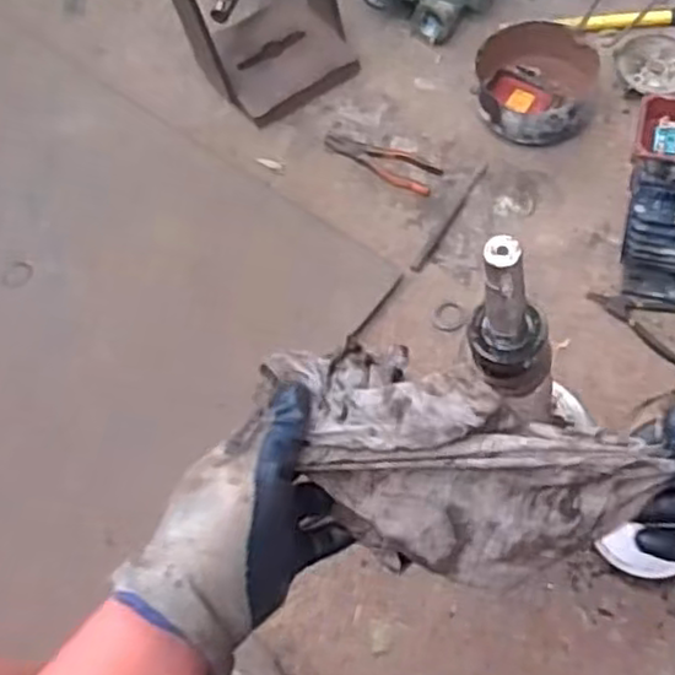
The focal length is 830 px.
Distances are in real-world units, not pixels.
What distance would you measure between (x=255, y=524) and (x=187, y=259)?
0.83m

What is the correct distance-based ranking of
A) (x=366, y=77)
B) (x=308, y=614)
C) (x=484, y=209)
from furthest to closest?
(x=366, y=77)
(x=484, y=209)
(x=308, y=614)

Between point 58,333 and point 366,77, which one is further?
point 366,77

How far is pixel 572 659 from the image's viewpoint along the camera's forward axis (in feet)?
3.06

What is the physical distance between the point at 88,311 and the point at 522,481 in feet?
2.92

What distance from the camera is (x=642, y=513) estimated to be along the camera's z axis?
1.604 ft

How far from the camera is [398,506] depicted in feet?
1.71

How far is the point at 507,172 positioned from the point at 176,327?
540mm

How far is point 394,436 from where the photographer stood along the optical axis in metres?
0.51

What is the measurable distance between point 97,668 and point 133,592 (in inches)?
1.44

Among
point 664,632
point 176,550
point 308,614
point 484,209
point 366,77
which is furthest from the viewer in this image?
point 366,77

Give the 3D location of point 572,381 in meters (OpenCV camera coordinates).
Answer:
(0.322, 0.060, 1.106)

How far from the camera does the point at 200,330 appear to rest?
1212mm

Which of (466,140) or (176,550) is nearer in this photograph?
(176,550)

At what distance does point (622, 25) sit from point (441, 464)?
1.12 m

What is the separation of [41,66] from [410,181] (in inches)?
25.93

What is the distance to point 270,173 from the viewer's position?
4.309ft

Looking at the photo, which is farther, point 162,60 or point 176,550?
point 162,60

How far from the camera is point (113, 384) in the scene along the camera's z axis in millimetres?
1199

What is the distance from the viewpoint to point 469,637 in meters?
0.96

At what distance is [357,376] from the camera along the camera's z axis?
0.55 metres

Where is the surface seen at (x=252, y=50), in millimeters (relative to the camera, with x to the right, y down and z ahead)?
(-138, -482, 1406)

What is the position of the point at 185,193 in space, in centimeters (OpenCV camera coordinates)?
(-22.1, -22.1, 130.2)
